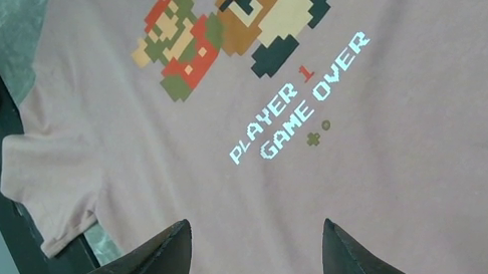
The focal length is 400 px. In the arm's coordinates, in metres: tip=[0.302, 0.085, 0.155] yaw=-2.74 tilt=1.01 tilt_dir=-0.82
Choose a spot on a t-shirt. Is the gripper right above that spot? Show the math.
T-shirt: pixel (253, 91)
Going straight down, the gripper lands at: (364, 217)
Offset right in the picture ~ -0.089 m
Offset up in the picture ~ 0.100 m
Picture right, in the arm's axes = (cos(yaw), sin(yaw)) = (cos(-2.74), sin(-2.74)) = (-0.920, -0.391)
Picture up, in the arm's axes = (-sin(yaw), cos(yaw)) = (0.391, -0.920)
Move = offset right * picture right + offset up * picture up = -0.089 * (-0.920, -0.391) + 0.100 * (0.391, -0.920) = (0.121, -0.057) m
Goal = tip + move = (0.302, 0.085) + (0.121, -0.057) = (0.423, 0.028) m
Distance to move = sqrt(0.121**2 + (-0.057)**2) = 0.134 m
Lined up (within 0.02 m)? 0.134 >= 0.02, so no
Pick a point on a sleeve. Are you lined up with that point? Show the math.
Sleeve: pixel (52, 174)
Going straight down, the gripper lands at: (364, 217)
Offset right in the picture ~ -0.363 m
Offset up in the picture ~ 0.042 m
Picture right, in the arm's axes = (cos(yaw), sin(yaw)) = (cos(-2.74), sin(-2.74)) = (-0.920, -0.391)
Picture up, in the arm's axes = (-sin(yaw), cos(yaw)) = (0.391, -0.920)
Move = offset right * picture right + offset up * picture up = -0.363 * (-0.920, -0.391) + 0.042 * (0.391, -0.920) = (0.350, 0.103) m
Goal = tip + move = (0.302, 0.085) + (0.350, 0.103) = (0.652, 0.188) m
Distance to move = sqrt(0.350**2 + 0.103**2) = 0.365 m
Lined up (within 0.02 m)? 0.365 >= 0.02, so no
